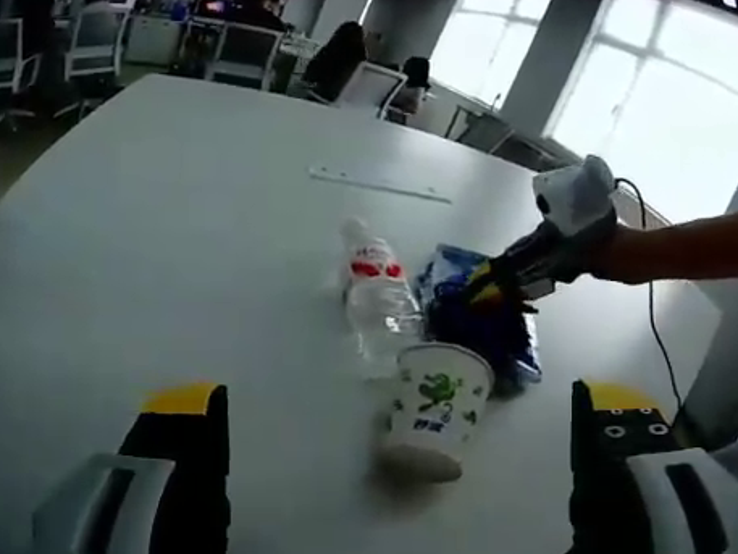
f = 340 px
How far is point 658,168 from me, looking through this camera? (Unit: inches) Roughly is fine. 67 in or so.
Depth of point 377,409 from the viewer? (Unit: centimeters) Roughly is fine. Roughly 24 cm.
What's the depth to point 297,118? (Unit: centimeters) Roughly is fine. Close to 77 cm.
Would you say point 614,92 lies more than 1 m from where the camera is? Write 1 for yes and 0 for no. 1
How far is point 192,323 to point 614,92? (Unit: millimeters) My estimate is 3091 mm.
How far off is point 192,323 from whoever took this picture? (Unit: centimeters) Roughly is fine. Looks like 24 cm.
